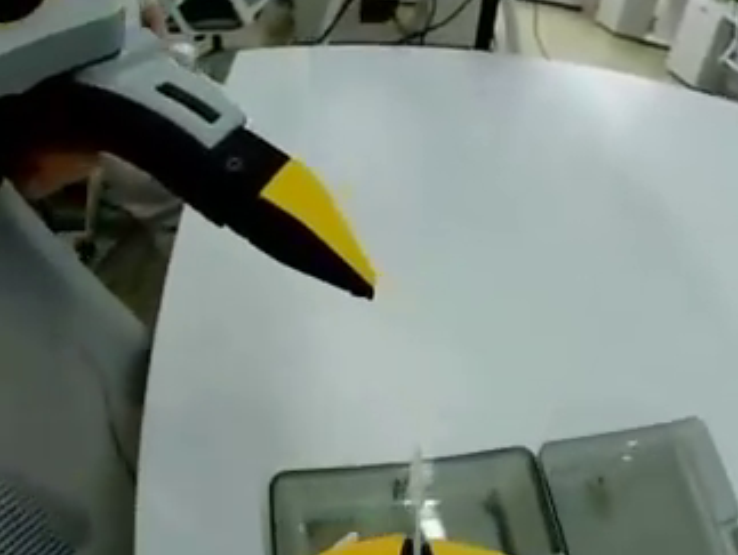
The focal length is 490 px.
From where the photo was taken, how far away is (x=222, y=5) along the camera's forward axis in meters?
1.92

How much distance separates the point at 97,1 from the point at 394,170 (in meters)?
0.33

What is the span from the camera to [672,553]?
17.5 centimetres

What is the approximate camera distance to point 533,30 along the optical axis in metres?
3.30

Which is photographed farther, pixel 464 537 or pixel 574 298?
pixel 574 298

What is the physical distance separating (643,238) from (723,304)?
96mm

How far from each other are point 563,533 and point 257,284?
0.804ft

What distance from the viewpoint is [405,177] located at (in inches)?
16.69

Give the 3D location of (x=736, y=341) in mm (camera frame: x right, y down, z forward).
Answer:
(296, 45, 306)

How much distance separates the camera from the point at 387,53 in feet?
2.14

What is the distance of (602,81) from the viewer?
26.40 inches

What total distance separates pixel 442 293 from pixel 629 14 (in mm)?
4679

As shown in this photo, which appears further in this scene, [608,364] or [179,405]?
[608,364]

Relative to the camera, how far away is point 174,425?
251 mm

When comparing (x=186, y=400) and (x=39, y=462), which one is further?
(x=186, y=400)

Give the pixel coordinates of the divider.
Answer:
[416, 494]

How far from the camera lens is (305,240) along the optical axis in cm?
15.4

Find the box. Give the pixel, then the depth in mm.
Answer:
[645,542], 181 mm

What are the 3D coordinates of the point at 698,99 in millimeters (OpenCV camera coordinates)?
(601, -355, 708)
